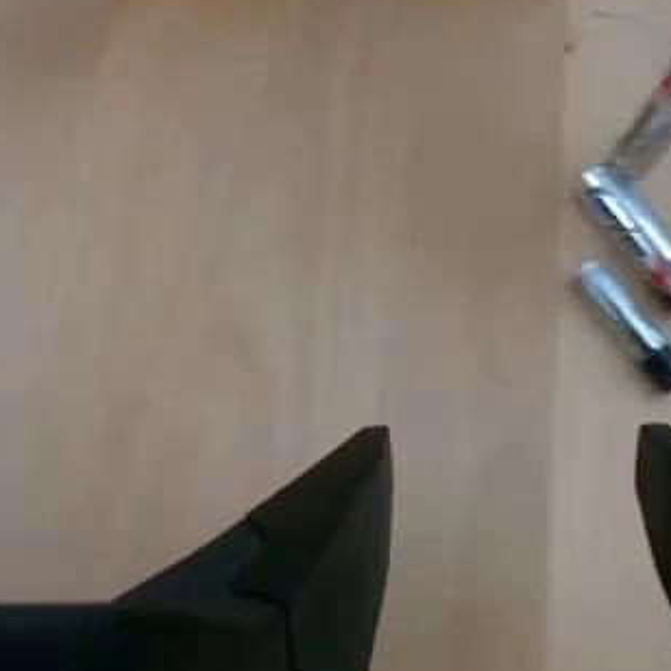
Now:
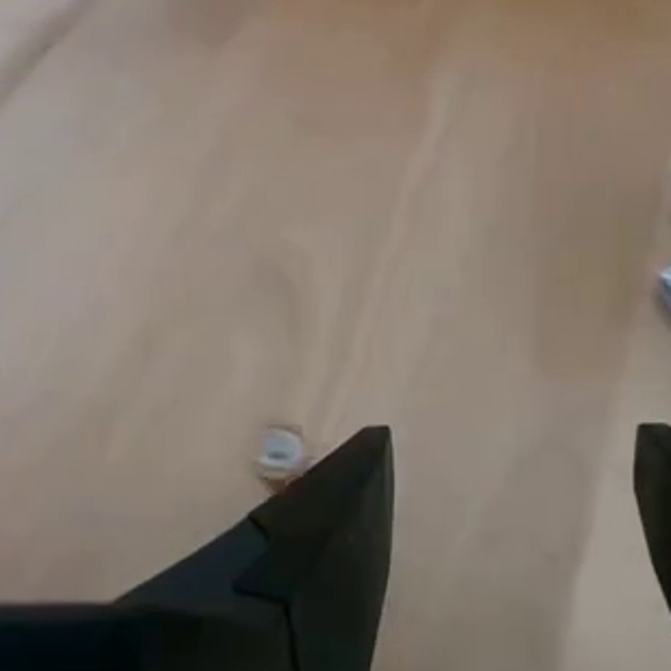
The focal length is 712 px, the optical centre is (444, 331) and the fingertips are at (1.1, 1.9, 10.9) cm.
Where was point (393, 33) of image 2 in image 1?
[269, 36]
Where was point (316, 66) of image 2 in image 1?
[202, 83]
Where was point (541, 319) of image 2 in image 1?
[477, 326]
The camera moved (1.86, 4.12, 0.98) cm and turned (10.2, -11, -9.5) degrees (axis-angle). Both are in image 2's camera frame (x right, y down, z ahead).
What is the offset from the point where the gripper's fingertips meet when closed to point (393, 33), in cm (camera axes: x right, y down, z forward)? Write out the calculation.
Same point in image 1: (269, 36)
Lens distortion: small
With the camera's turn undone = (269, 36) rotated by (-10.2, 11, 9.5) degrees = (451, 168)
Disparity in y = 168 − 33 = 135 px
Pixels from centre = 168 − 331 = -163 px
Depth = (focal length × move down − pixels from centre × move ahead) / disparity = (712 × 4.12 − (-163) × 0.98) / 135 = (2933.44 − (-159.74)) / 135 = 3093.18 / 135 = 22.9 cm
Right of the camera = (x − centre x) × depth / focal length = (393 − 444) × 22.9 / 712 = -1.6 cm
Down from the camera = (y − centre y) × depth / focal length = (33 − 331) × 22.9 / 712 = -9.6 cm
Offset = (right, down, depth) − fingertips = (-1.6, -9.6, 22.9) − (1.1, 1.9, 10.9) = (-2.7, -11.5, 12.0) cm
If I closed now, would that point be between the fingertips? no
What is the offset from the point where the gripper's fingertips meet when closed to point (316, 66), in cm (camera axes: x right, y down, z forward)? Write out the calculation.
Same point in image 1: (202, 83)
Lens distortion: small
With the camera's turn undone = (202, 83) rotated by (-10.2, 11, 9.5) degrees = (384, 203)
Disparity in y = 203 − 66 = 137 px
Pixels from centre = 203 − 331 = -128 px
Depth = (focal length × move down − pixels from centre × move ahead) / disparity = (712 × 4.12 − (-128) × 0.98) / 137 = (2933.44 − (-125.44)) / 137 = 3058.88 / 137 = 22.3 cm
Right of the camera = (x − centre x) × depth / focal length = (316 − 444) × 22.3 / 712 = -4.0 cm
Down from the camera = (y − centre y) × depth / focal length = (66 − 331) × 22.3 / 712 = -8.3 cm
Offset = (right, down, depth) − fingertips = (-4.0, -8.3, 22.3) − (1.1, 1.9, 10.9) = (-5.1, -10.2, 11.4) cm
If I closed now, would that point be between the fingertips? no
